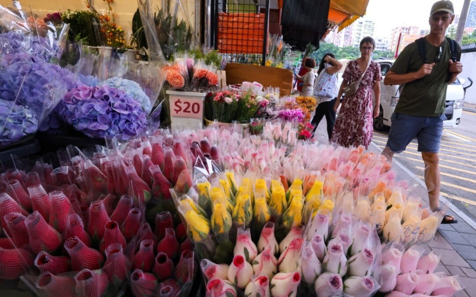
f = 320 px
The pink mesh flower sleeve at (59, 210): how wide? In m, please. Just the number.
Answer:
0.036
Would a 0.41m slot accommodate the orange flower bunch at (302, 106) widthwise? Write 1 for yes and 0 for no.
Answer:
1
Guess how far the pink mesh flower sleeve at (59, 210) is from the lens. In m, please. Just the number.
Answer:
0.597
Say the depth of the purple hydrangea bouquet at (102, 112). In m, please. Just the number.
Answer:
0.905
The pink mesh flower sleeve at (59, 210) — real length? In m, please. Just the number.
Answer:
0.076
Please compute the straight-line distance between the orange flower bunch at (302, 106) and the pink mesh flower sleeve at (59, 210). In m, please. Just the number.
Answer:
1.562
